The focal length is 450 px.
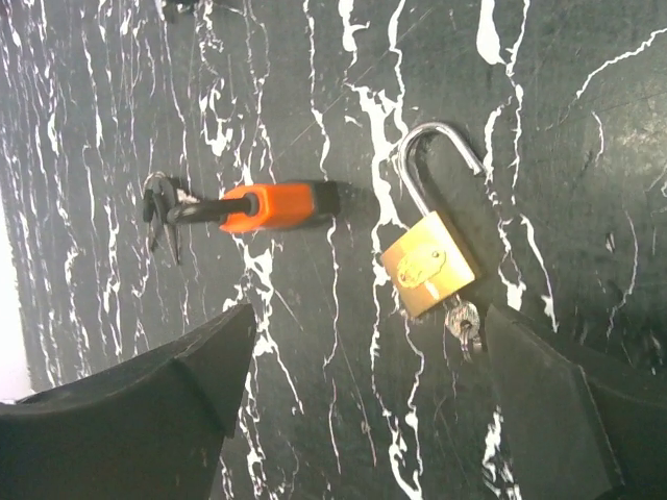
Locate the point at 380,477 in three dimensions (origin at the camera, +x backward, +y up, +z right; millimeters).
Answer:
(-225, -115, 24)

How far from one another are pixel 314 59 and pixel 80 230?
36.7 cm

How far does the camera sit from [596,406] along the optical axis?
70mm

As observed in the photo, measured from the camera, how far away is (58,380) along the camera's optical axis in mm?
617

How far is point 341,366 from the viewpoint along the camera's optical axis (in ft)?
0.774

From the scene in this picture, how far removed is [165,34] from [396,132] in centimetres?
21.1

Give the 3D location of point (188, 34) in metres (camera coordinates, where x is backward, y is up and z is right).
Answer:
(-0.299, 0.138, -0.092)

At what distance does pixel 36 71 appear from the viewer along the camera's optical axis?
1.689 ft

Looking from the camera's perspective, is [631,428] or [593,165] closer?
[631,428]

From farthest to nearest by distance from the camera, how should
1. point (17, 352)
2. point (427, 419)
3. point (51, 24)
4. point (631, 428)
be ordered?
point (17, 352) > point (51, 24) > point (427, 419) > point (631, 428)

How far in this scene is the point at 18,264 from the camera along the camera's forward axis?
0.683m

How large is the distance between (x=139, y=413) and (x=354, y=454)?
0.575 feet

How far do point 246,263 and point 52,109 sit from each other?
0.354 m

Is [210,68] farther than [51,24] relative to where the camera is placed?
No

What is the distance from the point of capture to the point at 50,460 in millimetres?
65

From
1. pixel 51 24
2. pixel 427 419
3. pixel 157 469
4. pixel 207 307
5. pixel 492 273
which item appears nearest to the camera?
pixel 157 469

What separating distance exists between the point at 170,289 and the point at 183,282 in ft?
0.074

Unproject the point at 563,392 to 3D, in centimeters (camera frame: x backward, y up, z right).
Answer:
(-8.1, -2.7, 4.3)

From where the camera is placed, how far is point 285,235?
0.255 m

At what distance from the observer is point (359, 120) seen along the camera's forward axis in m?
0.208

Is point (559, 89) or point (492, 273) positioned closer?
point (559, 89)

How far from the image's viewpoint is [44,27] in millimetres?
481

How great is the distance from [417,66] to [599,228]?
96 millimetres
